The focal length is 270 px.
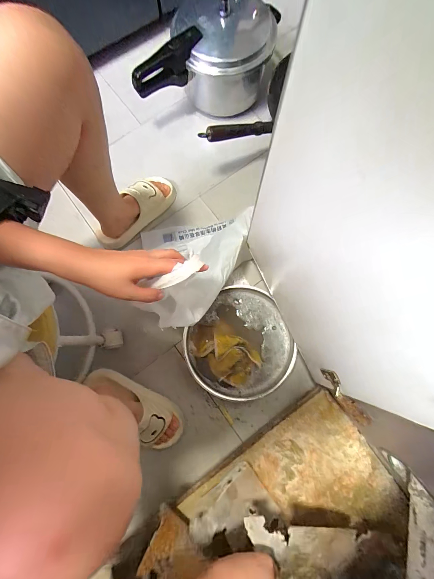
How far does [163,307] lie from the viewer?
1.642ft

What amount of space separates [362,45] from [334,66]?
0.98 inches

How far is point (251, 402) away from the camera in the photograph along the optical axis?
0.654 m

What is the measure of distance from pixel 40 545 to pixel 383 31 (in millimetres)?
445

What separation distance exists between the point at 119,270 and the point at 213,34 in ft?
2.051

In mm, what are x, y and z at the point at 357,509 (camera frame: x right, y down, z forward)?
(265, 413, 506)

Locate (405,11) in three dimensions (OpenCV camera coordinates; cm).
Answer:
(15.3, -22.6, 21.8)

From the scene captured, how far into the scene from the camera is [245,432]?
0.637 metres

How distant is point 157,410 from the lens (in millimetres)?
605

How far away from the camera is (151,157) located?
0.770 m

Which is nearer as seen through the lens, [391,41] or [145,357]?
[391,41]

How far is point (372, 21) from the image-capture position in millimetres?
216

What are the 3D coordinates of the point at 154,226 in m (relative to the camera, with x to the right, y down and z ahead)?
(-0.168, -0.169, 0.724)

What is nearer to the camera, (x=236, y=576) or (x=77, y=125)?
(x=236, y=576)

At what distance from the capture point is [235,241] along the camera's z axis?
55.8 centimetres

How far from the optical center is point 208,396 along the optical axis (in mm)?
646

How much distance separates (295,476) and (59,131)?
0.740 m

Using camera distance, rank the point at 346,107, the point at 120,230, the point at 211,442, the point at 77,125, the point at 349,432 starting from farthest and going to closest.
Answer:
the point at 120,230
the point at 211,442
the point at 349,432
the point at 77,125
the point at 346,107

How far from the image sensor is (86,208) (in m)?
0.568

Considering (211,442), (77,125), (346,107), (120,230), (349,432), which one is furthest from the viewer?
(120,230)

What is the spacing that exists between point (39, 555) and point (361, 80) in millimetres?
465

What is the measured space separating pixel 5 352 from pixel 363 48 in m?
0.440
